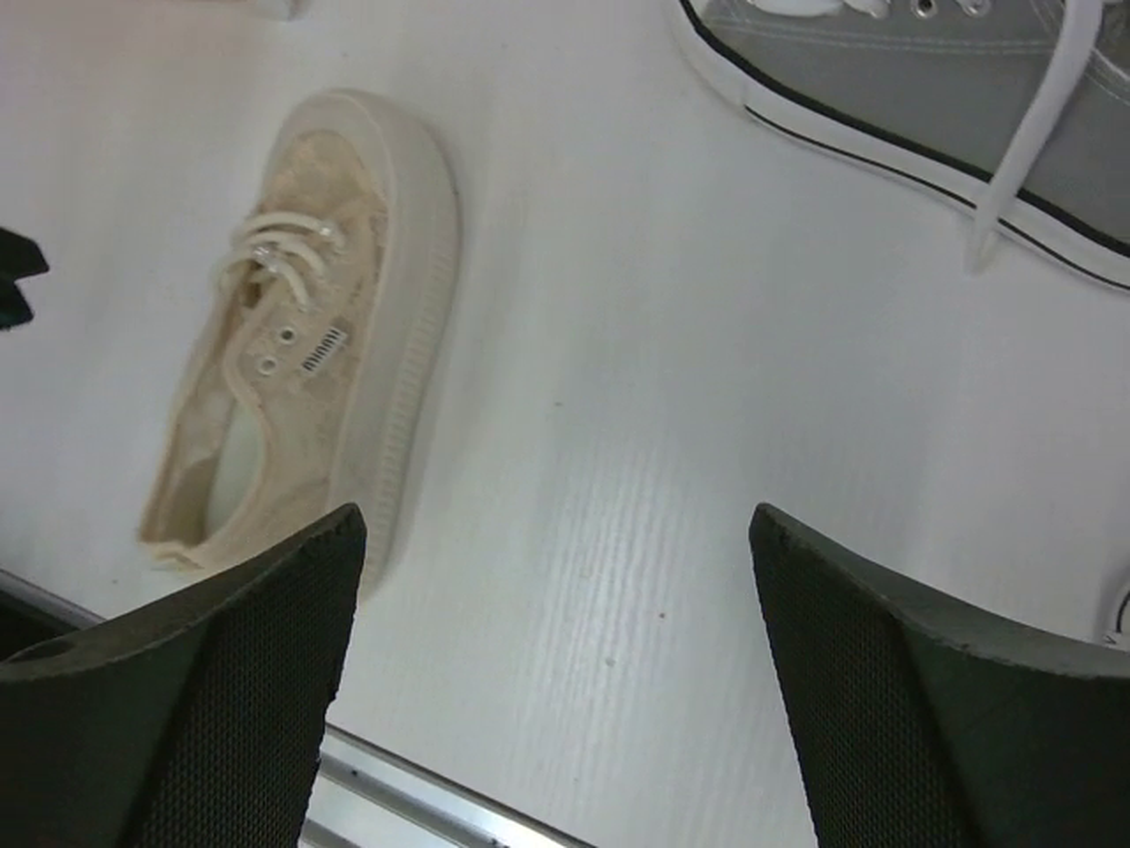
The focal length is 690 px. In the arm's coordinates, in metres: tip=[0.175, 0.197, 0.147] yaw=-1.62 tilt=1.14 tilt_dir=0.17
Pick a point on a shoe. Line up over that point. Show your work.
Shoe: pixel (301, 398)
Where the gripper would land: (697, 548)
Offset right in the picture ≈ -0.142 m
Offset up in the picture ≈ 0.059 m
Picture right, in the arm's axes = (cos(yaw), sin(yaw)) = (cos(-1.62), sin(-1.62)) = (-0.049, -0.999)
Picture up, in the arm's axes = (-sin(yaw), cos(yaw)) = (0.999, -0.049)
Move = offset right · picture right + offset up · picture up = -0.142 · (-0.049, -0.999) + 0.059 · (0.999, -0.049) = (0.066, 0.139) m
Target = tip + move = (0.175, 0.197) + (0.066, 0.139) = (0.241, 0.336) m
Distance to move = √(0.066² + 0.139²) = 0.154 m
Lined up before moving (within 0.02 m)? 0.154 ≥ 0.02, so no
